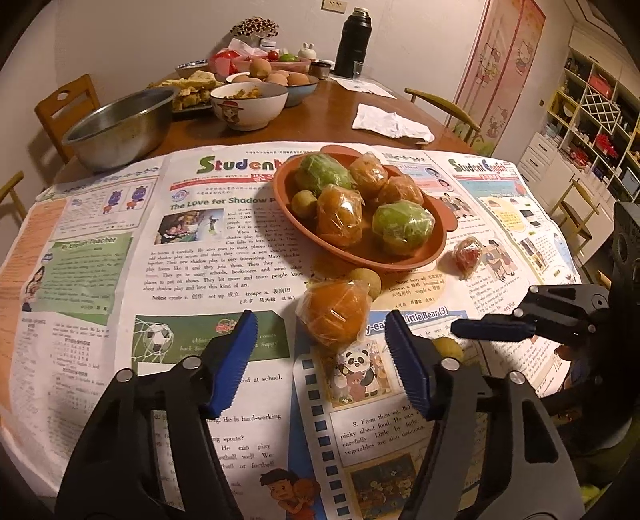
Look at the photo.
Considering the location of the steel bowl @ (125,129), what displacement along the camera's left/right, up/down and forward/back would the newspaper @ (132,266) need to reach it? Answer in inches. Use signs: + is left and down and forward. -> 2.8, -5.9, 1.3
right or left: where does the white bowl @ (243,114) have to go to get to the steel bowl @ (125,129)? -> left
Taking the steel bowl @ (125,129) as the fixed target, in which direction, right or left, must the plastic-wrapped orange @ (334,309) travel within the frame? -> left
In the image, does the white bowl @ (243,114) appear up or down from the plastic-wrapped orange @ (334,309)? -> up
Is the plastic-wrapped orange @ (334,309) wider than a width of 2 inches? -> no
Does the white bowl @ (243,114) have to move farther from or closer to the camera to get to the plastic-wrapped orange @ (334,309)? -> closer
